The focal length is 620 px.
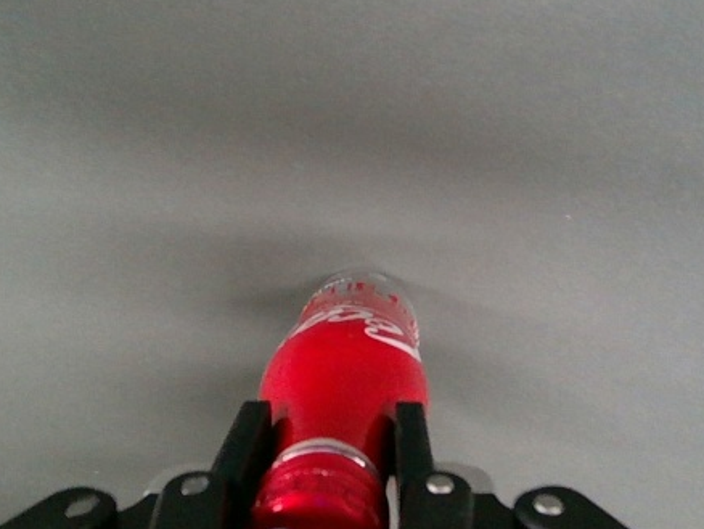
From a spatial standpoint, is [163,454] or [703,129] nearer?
[703,129]

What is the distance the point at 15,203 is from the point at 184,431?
134mm

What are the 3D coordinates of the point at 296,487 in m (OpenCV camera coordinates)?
(-0.010, 0.040, 0.115)

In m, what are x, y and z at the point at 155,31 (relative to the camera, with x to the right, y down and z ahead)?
(-0.089, -0.106, 0.275)

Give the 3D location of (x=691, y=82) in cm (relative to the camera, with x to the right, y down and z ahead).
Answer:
(15.3, -8.1, 26.9)

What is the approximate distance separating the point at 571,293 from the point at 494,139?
0.261 ft

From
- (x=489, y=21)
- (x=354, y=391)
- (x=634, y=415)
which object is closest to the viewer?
(x=354, y=391)

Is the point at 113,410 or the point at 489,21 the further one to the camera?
the point at 113,410

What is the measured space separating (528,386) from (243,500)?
19.8 centimetres

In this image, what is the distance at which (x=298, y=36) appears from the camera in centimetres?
27.3

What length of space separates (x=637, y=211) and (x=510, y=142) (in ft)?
0.218

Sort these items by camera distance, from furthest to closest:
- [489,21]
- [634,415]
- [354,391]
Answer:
[634,415]
[489,21]
[354,391]

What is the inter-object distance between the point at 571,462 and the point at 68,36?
306 millimetres

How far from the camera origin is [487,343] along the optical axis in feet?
0.951

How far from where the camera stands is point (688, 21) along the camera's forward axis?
0.869 ft

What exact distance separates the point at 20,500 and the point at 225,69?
0.231 metres

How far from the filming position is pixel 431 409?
29.5 cm

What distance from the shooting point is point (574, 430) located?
294mm

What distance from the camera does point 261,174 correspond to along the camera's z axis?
0.283 meters

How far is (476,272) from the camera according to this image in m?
0.285

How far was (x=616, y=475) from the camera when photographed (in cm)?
29.6

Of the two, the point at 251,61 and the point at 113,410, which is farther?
the point at 113,410

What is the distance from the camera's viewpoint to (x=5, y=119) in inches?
11.17
